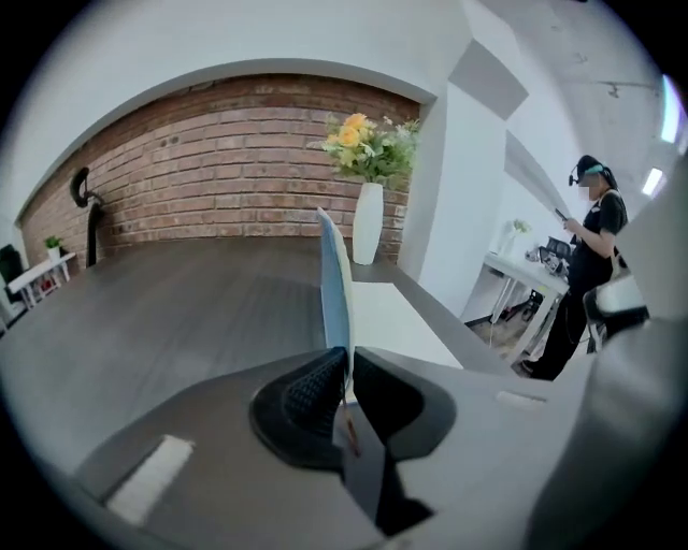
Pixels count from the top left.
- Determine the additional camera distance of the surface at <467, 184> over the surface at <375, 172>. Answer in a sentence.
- The depth of the surface at <467, 184> exceeds that of the surface at <375, 172> by 6.9 inches.
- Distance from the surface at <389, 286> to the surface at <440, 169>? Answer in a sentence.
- The 3D distance between the surface at <440, 169> and the surface at <389, 286> comes to 20.1 inches.
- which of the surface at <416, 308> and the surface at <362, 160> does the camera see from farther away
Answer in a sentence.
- Of the pair the surface at <416, 308> and the surface at <362, 160>, the one farther out is the surface at <362, 160>.
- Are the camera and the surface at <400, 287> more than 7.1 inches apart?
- yep
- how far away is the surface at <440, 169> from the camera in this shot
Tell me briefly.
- The depth of the surface at <440, 169> is 19.3 inches.
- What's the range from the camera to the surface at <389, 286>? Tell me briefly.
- The depth of the surface at <389, 286> is 12.8 inches.
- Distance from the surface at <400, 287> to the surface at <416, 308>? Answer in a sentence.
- Measured point to point, the surface at <416, 308> and the surface at <400, 287> are 2.9 inches apart.
